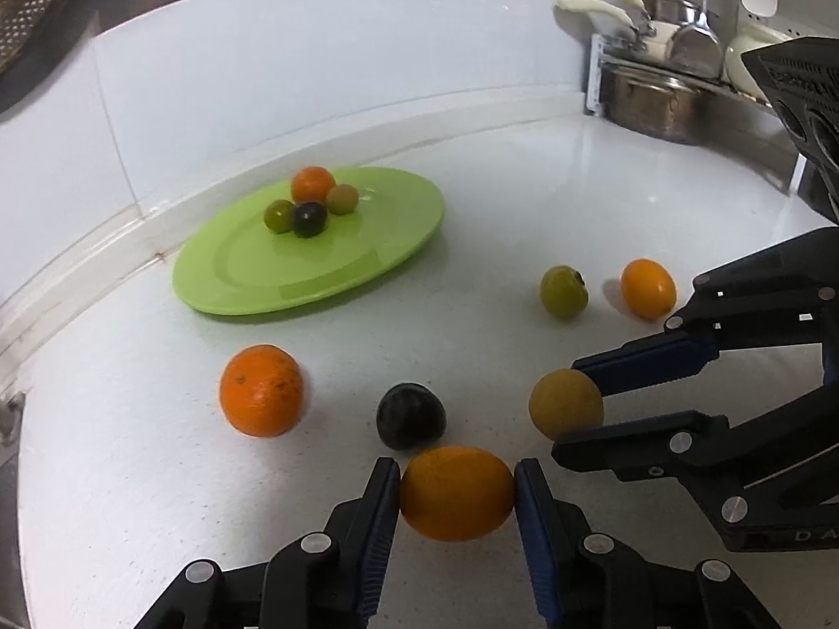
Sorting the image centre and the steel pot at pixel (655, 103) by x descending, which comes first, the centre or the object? the object
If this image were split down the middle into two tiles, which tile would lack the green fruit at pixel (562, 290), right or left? left
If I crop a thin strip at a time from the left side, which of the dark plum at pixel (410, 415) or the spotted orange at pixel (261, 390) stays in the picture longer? the dark plum
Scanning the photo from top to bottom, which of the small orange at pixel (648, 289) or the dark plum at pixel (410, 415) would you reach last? the dark plum
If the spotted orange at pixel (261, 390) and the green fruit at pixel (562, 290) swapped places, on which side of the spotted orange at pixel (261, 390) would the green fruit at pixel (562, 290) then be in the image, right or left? left
